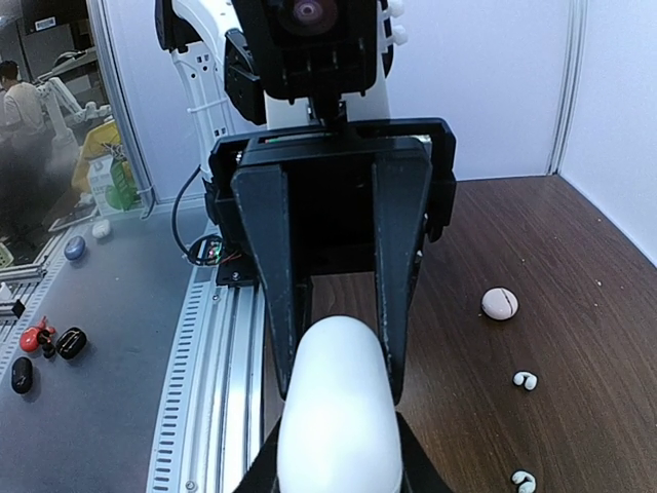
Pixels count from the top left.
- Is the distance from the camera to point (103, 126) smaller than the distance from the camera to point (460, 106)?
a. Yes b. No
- b
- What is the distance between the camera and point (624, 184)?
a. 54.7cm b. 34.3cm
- a
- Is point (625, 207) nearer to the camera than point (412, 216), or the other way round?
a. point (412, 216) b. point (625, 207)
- a
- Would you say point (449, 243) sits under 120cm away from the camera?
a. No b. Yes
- b
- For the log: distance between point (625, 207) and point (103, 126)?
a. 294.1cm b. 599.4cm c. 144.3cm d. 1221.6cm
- c
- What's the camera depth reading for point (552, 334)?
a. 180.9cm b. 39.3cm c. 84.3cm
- b
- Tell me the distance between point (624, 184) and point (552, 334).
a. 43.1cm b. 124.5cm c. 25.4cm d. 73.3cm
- a
